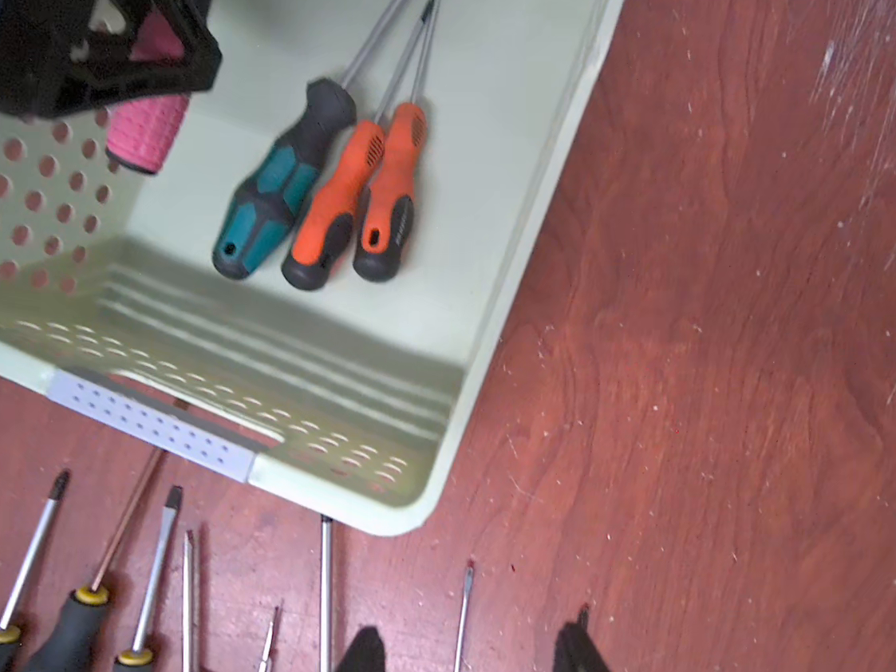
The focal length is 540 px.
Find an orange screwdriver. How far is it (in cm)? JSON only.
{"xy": [327, 227], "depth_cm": 25.3}
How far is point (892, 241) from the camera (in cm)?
27.2
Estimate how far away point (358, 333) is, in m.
0.272
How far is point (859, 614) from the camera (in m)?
0.262
